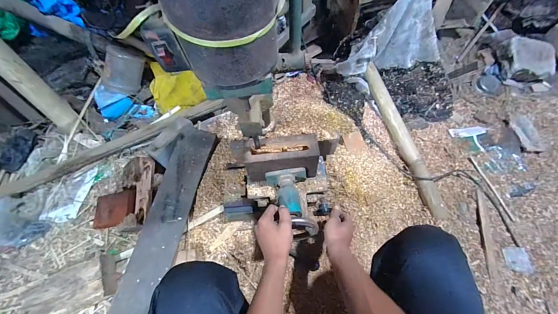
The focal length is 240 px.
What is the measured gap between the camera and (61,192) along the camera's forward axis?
89.7 centimetres

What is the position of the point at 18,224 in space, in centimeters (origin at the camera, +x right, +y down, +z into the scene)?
(-85.9, 22.3, 79.3)

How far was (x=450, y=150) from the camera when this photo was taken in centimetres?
88.9

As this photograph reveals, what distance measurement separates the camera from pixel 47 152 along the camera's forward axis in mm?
991

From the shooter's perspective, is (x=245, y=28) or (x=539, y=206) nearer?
(x=245, y=28)

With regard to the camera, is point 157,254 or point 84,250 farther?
point 84,250

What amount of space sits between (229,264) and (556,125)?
4.342 feet

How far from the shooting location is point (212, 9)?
0.220m

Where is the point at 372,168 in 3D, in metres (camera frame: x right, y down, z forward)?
(0.297, 0.037, 0.764)

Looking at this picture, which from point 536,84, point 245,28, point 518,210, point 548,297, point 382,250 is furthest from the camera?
point 536,84

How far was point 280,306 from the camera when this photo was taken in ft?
1.269

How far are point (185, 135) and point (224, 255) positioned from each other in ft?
1.355

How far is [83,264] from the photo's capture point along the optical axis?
27.64 inches

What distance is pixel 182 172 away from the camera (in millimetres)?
782

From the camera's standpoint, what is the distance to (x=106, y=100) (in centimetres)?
102.0

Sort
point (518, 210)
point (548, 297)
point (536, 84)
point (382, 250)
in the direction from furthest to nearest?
1. point (536, 84)
2. point (518, 210)
3. point (548, 297)
4. point (382, 250)

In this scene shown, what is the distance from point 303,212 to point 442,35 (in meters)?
1.179

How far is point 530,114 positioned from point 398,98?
0.571 m

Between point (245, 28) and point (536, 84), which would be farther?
point (536, 84)

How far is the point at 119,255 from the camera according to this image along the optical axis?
76.6 cm

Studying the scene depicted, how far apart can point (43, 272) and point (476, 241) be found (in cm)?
137.7

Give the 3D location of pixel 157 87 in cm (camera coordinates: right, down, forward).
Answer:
(-52.3, -29.9, 103.7)

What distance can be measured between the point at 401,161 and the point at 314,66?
0.513 m
